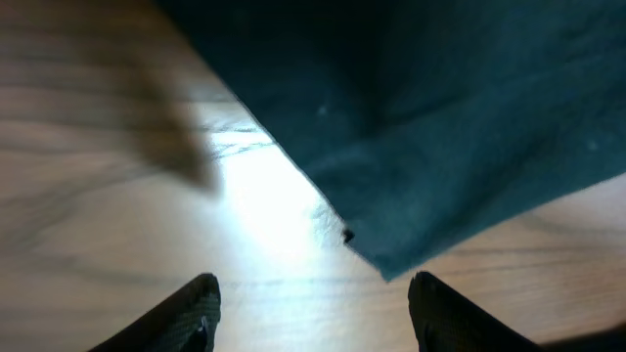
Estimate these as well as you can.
farther target (the point at [468, 25], the point at [438, 307]): The point at [468, 25].
nearest pick (the point at [587, 146], the point at [282, 329]): The point at [587, 146].
the point at [528, 216] to the point at [468, 25] straight line: 0.107 meters.
viewer distance to the point at [305, 69]: 0.094 meters.
the point at [454, 244] camera range: 0.156 meters.
depth at the point at [528, 216]: 0.157 meters.
